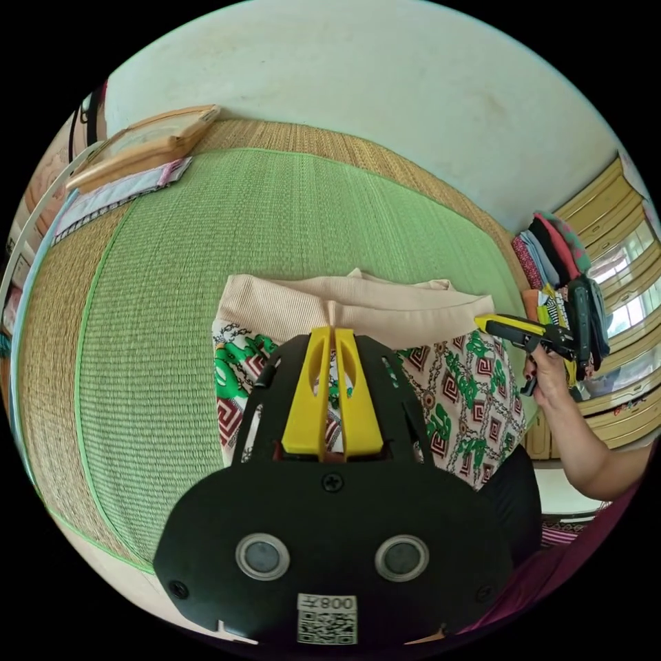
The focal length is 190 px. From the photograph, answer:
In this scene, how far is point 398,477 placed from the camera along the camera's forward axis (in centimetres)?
4.7

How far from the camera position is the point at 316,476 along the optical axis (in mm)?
48

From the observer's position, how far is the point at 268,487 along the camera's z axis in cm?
4.5

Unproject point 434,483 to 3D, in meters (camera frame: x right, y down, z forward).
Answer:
(0.031, 0.045, 0.044)

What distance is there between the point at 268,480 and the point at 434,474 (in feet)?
0.169

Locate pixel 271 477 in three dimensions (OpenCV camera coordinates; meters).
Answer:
(-0.019, 0.043, 0.047)

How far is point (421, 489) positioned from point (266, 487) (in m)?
0.046

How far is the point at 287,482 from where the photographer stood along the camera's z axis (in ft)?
0.153

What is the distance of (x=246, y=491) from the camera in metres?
0.042

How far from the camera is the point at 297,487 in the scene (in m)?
0.045

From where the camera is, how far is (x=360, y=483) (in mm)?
47

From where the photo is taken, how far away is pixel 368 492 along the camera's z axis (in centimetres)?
4.4

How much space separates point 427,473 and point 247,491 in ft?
0.181

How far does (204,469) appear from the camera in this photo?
123 mm

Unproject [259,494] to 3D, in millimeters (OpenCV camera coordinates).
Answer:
(-21, 46, 42)
